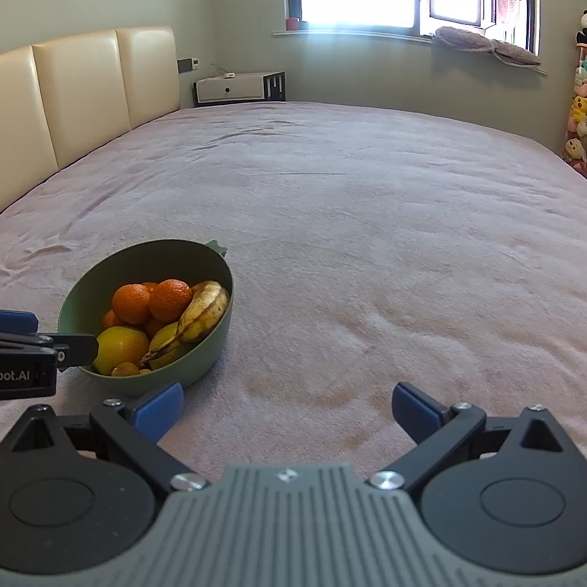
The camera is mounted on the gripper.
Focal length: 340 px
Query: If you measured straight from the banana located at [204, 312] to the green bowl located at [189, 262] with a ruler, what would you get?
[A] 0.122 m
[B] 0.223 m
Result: A
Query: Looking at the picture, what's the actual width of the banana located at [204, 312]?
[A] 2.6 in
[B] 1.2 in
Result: B
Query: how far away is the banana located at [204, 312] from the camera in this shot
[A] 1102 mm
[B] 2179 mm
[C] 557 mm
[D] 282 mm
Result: D
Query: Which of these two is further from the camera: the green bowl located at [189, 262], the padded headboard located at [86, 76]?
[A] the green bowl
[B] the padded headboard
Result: B
